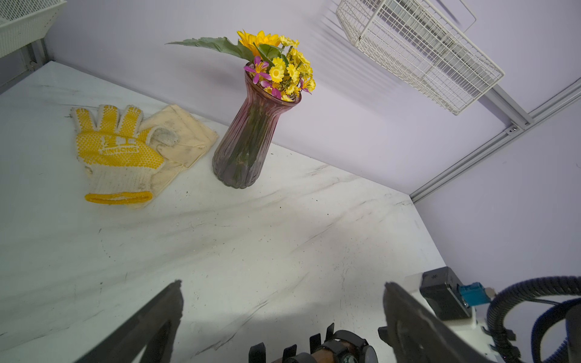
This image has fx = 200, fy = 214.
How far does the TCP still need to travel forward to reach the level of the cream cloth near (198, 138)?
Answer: The remaining forward travel before the fingers are even with the cream cloth near (198, 138) is 38 cm.
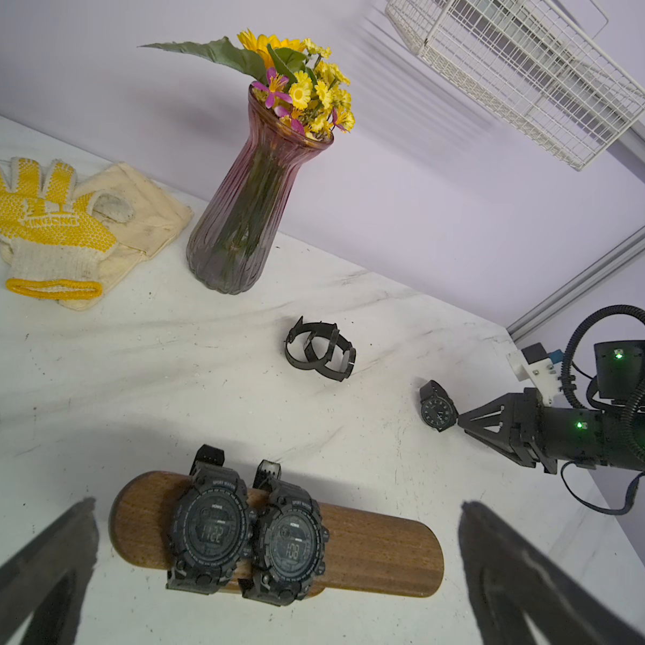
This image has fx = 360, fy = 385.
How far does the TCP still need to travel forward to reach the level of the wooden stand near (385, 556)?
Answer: The remaining forward travel before the fingers are even with the wooden stand near (385, 556) is 11 cm.
